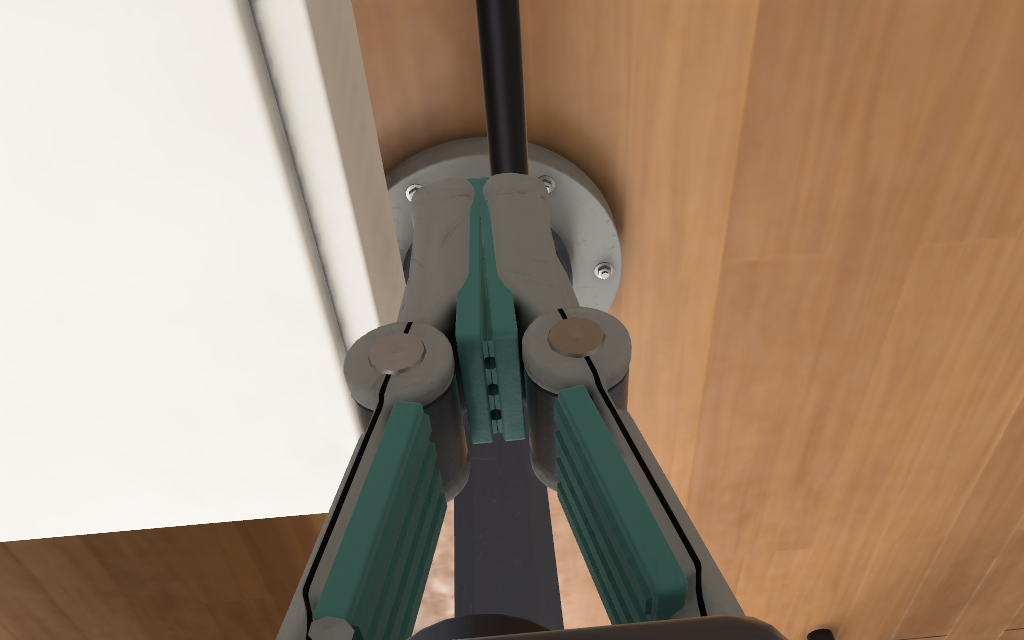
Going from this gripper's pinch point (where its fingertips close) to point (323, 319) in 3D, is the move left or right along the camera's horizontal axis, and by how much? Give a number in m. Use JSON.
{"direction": "left", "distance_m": 0.059}

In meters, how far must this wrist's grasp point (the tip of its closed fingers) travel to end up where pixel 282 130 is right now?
0.11

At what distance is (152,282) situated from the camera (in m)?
0.24

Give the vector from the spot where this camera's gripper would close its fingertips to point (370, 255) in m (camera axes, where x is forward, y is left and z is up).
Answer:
(0.125, 0.044, 0.014)

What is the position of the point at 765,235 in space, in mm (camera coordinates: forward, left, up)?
(1035, -350, 116)

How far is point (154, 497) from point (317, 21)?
8.08 inches

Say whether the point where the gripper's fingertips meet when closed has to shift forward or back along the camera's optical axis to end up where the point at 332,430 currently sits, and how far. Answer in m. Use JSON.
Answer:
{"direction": "forward", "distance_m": 0.151}

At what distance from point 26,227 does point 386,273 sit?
0.12 m

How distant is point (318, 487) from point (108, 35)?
0.610ft

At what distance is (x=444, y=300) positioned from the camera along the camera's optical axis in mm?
111

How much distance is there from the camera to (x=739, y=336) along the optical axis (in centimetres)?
115.4

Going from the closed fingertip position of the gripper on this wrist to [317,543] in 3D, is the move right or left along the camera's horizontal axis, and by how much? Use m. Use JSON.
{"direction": "left", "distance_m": 0.019}

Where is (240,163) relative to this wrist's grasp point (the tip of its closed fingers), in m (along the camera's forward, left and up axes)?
(0.078, 0.073, 0.036)

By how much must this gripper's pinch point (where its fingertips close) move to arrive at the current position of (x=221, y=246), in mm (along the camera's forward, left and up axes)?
(95, 85, 14)

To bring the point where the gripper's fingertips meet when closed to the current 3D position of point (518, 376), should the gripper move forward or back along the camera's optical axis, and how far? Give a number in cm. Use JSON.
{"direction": "back", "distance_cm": 2.5}

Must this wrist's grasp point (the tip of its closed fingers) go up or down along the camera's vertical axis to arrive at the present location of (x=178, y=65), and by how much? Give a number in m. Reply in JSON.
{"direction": "up", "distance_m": 0.058}

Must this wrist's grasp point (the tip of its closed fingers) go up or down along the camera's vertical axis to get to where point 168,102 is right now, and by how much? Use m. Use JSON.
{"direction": "up", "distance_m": 0.050}

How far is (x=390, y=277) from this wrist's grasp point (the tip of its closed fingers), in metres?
0.17

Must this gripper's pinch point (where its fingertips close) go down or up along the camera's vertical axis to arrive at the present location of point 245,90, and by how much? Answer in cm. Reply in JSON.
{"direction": "up", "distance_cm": 5.3}

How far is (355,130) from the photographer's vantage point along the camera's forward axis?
0.25m
